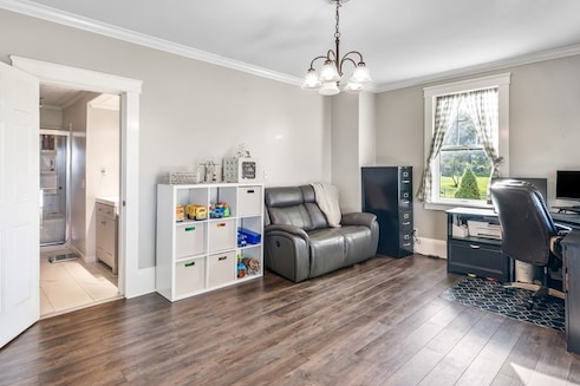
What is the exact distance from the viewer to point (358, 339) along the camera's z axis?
2494 mm

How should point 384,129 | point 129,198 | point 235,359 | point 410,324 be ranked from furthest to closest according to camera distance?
point 384,129 > point 129,198 > point 410,324 > point 235,359

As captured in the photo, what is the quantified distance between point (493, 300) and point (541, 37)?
8.92 ft

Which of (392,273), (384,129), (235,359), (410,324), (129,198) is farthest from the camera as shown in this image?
(384,129)

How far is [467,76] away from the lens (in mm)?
4594

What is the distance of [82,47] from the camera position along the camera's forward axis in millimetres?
2997

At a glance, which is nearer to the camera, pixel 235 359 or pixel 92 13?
pixel 235 359

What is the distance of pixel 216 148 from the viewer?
4.00 m

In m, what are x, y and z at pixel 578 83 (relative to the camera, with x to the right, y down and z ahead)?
(3.19, -1.21, 3.76)

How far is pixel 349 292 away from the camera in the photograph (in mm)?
3485

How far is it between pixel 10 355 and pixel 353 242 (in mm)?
3474

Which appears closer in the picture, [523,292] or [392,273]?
[523,292]

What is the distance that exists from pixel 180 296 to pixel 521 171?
14.0ft

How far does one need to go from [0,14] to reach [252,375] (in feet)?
10.9

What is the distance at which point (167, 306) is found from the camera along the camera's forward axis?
3.09m

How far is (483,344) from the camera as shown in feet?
8.04

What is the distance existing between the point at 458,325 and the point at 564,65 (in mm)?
3252

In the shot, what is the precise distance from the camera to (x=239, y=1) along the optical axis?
8.84ft

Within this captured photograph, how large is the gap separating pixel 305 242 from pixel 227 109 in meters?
1.90

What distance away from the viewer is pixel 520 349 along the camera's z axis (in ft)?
7.79

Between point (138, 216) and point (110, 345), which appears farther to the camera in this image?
point (138, 216)

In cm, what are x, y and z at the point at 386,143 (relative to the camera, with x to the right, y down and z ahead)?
(157, -80, 542)

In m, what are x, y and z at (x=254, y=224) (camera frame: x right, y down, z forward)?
(-0.44, 0.40, 4.07)
